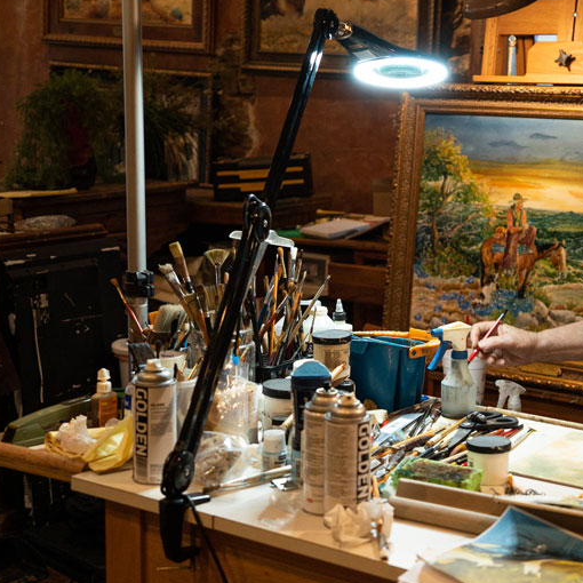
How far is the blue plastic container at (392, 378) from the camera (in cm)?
222.5
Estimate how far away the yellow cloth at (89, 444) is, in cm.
192.2
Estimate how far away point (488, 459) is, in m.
1.780
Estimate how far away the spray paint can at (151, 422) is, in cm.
181.5
